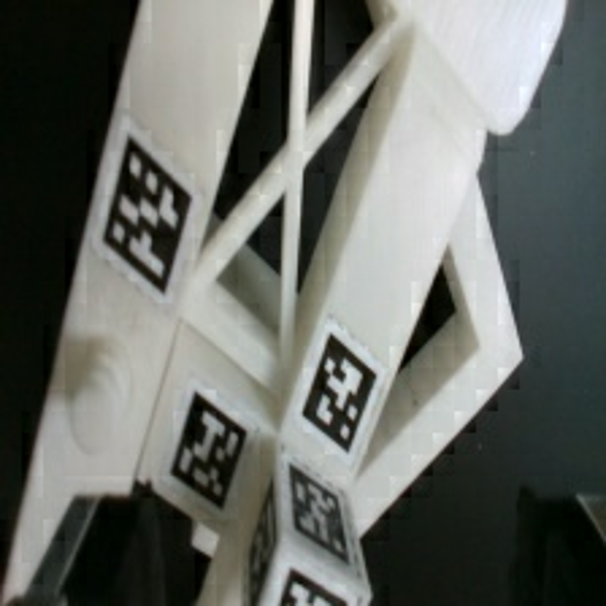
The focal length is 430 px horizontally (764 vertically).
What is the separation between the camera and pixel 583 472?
0.299 m

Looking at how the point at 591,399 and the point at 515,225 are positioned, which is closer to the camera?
the point at 515,225

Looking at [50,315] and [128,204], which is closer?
[128,204]

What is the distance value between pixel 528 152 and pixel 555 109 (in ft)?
0.062

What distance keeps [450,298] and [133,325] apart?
0.188 metres

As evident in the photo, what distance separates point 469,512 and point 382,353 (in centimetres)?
18.7

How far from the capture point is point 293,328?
0.150 m

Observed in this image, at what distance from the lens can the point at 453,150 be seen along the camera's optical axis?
0.133 m

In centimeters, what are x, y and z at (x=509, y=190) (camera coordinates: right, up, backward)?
(11.7, 3.5, -24.8)

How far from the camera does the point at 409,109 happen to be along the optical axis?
0.424 feet

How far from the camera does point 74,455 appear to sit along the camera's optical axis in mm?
141

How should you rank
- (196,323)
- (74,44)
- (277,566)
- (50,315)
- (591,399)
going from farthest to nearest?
(591,399) > (50,315) > (74,44) > (196,323) > (277,566)

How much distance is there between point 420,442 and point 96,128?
0.197 metres

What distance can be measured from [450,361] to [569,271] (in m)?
0.088

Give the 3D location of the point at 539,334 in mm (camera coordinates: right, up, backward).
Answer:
(147, -13, -271)

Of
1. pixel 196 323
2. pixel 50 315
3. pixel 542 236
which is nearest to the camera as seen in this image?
pixel 196 323

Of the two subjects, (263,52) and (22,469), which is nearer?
(263,52)

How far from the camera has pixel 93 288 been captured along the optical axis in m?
0.129

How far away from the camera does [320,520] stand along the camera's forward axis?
13.7 cm

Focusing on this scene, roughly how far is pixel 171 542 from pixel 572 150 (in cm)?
27.4

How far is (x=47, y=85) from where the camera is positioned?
0.208 m

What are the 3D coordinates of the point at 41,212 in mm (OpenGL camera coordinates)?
(-136, 25, -220)

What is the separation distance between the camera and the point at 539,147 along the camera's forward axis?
0.245 m
